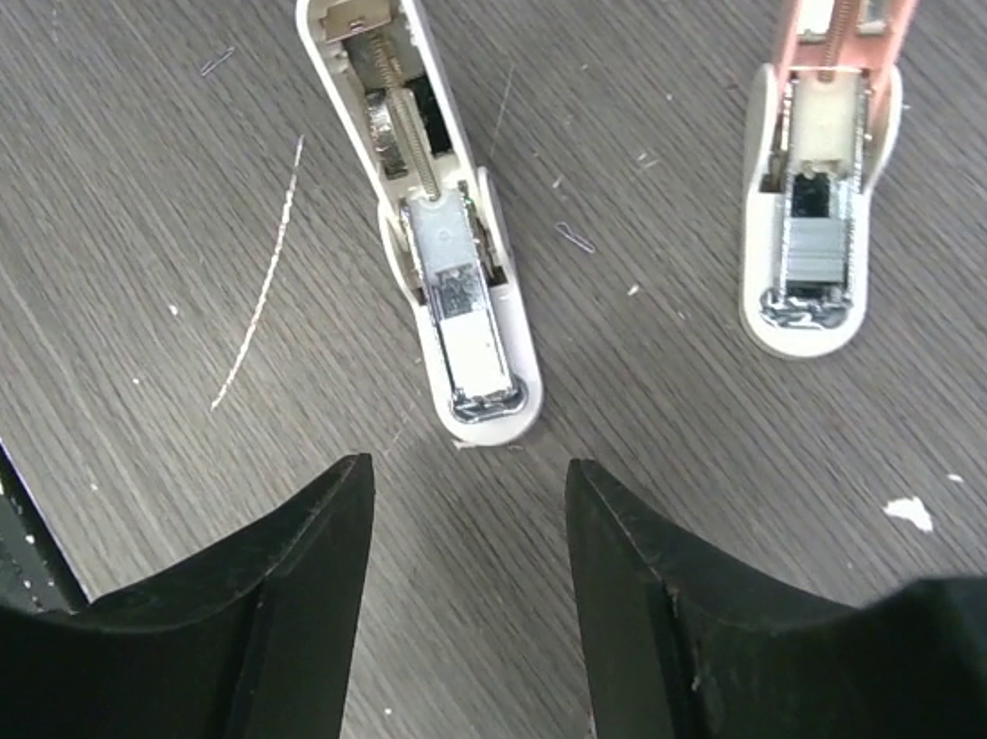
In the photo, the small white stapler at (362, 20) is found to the left of the gripper.
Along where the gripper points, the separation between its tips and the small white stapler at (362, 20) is 5.2 centimeters.
